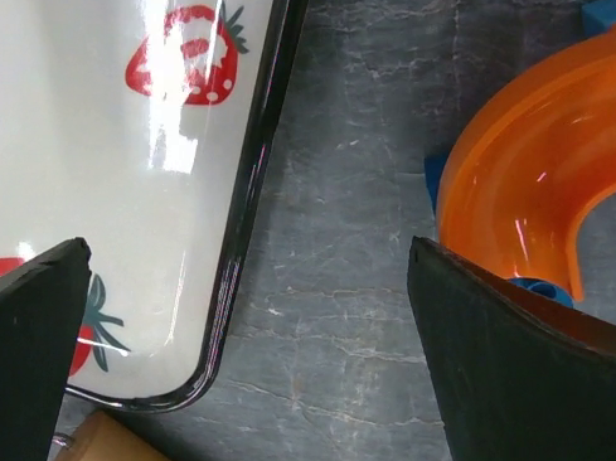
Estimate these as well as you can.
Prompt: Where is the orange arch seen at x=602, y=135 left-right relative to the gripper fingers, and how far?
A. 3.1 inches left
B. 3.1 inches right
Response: B. 3.1 inches right

